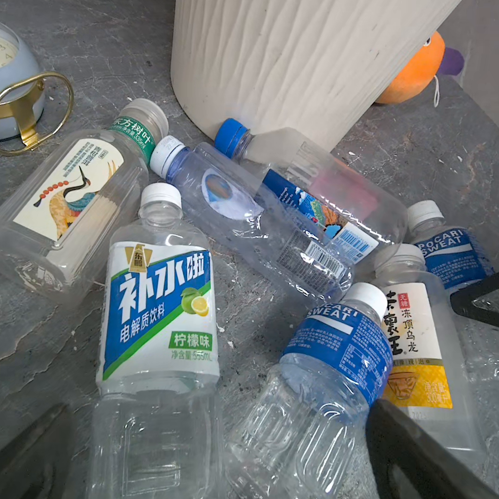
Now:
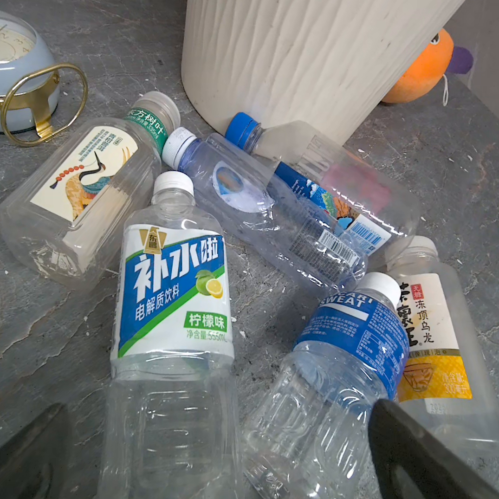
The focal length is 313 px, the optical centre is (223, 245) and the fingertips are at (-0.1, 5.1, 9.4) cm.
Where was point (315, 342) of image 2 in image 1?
[300, 355]
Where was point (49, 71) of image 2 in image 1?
[33, 80]
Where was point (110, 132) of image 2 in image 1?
[95, 145]
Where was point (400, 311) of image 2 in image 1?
[387, 319]
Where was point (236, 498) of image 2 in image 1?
out of view
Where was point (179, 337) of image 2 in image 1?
[164, 357]
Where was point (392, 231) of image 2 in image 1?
[379, 239]
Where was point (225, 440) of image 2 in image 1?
[209, 454]
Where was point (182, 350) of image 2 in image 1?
[167, 371]
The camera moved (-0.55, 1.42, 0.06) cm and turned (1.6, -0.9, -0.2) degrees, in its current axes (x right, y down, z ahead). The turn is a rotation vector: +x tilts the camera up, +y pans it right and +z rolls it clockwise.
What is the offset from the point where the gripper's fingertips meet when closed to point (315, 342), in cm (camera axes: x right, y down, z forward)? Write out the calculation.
Same point in image 1: (300, 355)
Lens distortion: small, but non-square pixels can throw off triangulation
Depth ≈ 19.3 cm
Right of the camera ≈ 5.7 cm
Down from the camera ≈ 5.6 cm
From the fingertips = (right, down, depth) - fingertips = (5.7, 5.6, 19.3) - (-0.1, 5.1, 9.4) = (5.8, 0.5, 9.9) cm
If I closed now, would that point be between the fingertips? no
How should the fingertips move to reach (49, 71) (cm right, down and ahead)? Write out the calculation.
Same point in image 1: (33, 80)
Lens distortion: small, but non-square pixels can throw off triangulation
Depth ≈ 22.5 cm
Right of the camera ≈ -12.5 cm
Down from the camera ≈ -11.7 cm
From the fingertips = (right, down, depth) - fingertips = (-12.5, -11.7, 22.5) - (-0.1, 5.1, 9.4) = (-12.4, -16.8, 13.1) cm
If I closed now, would that point be between the fingertips? no
